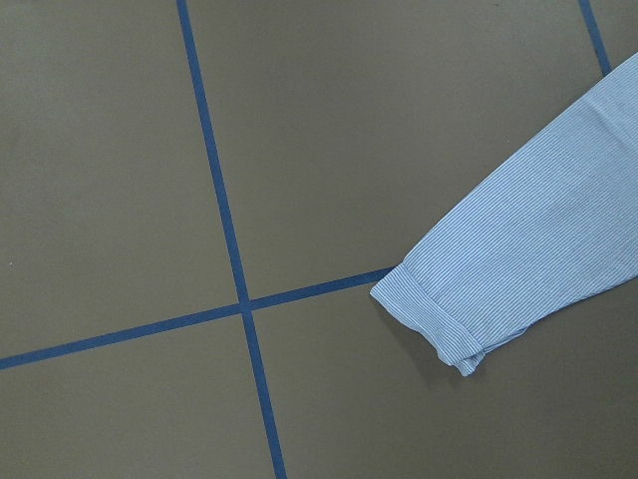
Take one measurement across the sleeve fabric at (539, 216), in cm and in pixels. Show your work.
Physical size ≈ 14.8 cm
Endpoints: (498, 167), (602, 290)
Size in pixels = sqrt((602 - 498)^2 + (290 - 167)^2) = 161 px
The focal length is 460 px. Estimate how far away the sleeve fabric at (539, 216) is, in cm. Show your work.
Depth = focal length * physical size / size in pixels = 460 * 14.8 / 161 = 42.3 cm
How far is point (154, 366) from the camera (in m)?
0.437
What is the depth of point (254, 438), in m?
0.426
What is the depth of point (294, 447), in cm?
42.4
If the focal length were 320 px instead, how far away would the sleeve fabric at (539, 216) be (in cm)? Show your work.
Depth = focal length * physical size / size in pixels = 320 * 14.8 / 161 = 29.4 cm
